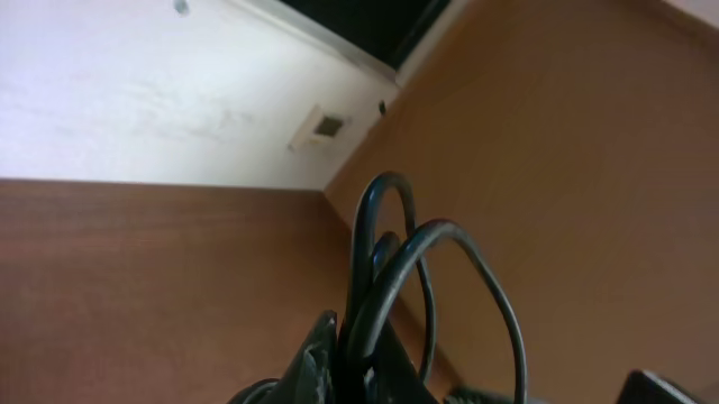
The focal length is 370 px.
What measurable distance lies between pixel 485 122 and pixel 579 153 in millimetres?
203

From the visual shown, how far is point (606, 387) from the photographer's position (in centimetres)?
69.5

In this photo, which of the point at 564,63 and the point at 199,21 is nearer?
the point at 199,21

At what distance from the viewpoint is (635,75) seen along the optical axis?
0.673m

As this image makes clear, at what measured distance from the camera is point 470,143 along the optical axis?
2.797 ft

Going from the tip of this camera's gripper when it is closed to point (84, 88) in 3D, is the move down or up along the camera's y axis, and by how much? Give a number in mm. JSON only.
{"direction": "up", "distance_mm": 190}

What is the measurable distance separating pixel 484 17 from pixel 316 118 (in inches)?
17.85

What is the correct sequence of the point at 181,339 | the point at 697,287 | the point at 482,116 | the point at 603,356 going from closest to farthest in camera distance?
the point at 181,339 → the point at 697,287 → the point at 603,356 → the point at 482,116

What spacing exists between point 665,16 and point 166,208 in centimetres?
96.9

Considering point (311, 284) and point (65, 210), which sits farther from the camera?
point (311, 284)

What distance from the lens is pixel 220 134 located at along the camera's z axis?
2.294 feet

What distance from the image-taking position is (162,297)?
1.766 feet

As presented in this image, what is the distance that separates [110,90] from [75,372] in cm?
37.0

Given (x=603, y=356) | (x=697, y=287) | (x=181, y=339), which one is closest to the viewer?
(x=181, y=339)

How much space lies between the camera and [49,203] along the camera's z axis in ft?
1.754

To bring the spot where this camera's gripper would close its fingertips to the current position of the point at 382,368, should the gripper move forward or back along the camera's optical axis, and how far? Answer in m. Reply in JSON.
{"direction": "back", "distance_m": 0.027}

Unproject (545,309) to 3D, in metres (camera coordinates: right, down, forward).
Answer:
(0.386, 0.222, 0.757)

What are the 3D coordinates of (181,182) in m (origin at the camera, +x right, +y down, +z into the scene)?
(-0.360, -0.041, 0.732)

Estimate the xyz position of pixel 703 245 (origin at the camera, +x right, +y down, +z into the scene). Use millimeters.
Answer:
(587, 73, 617)

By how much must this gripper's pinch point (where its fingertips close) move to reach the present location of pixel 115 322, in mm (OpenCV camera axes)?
(-319, 123, 377)

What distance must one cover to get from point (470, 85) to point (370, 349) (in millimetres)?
873

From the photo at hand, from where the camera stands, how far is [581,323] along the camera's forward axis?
2.360 feet

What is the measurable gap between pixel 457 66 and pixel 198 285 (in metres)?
0.733

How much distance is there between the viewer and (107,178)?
2.035 ft

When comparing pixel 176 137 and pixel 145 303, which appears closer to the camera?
pixel 145 303

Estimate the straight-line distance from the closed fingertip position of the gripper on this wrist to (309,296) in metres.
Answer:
0.669

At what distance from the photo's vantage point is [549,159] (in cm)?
75.5
